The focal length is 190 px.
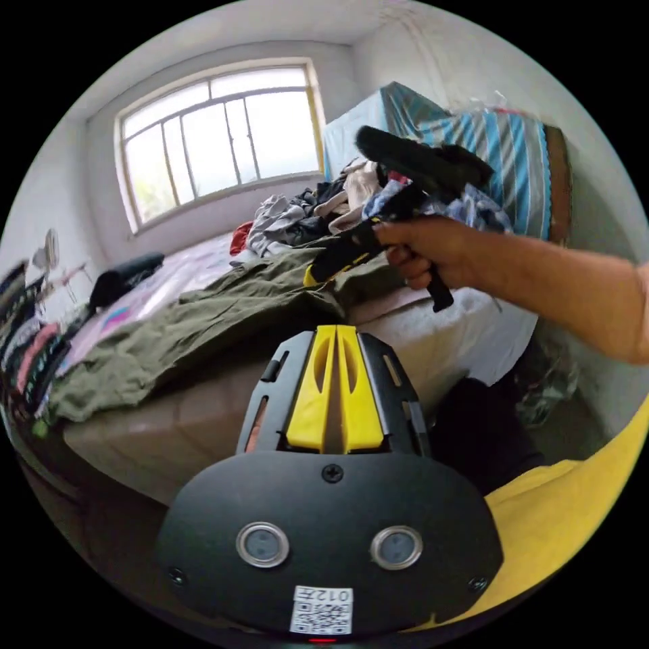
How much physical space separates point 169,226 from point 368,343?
9.585ft

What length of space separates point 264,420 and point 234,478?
0.087ft

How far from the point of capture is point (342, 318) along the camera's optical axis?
9.97 inches

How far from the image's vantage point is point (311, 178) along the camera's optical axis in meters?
1.892

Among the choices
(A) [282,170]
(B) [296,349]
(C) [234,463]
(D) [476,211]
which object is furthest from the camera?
(A) [282,170]

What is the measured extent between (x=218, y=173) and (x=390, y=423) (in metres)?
2.824

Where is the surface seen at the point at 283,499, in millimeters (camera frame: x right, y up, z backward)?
(-12, -46, -39)

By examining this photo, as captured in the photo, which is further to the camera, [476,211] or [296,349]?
[476,211]

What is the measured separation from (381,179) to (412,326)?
0.794 metres

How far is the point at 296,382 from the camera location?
0.083m

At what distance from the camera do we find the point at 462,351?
0.942ft

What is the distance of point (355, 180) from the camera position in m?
0.740

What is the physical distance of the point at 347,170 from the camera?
0.815 metres

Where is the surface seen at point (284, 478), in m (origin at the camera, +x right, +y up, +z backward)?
(-0.012, -0.043, -0.045)

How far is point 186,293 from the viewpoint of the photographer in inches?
15.51

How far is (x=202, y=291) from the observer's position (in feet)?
1.305

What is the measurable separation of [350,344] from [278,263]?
0.351m

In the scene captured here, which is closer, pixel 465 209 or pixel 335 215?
pixel 465 209

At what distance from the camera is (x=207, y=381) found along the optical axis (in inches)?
7.94

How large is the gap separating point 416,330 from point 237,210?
8.215ft

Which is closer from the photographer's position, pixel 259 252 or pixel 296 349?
pixel 296 349

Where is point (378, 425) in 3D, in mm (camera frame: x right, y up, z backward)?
(20, -37, -67)

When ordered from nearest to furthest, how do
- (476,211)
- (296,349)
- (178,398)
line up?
(296,349) → (178,398) → (476,211)
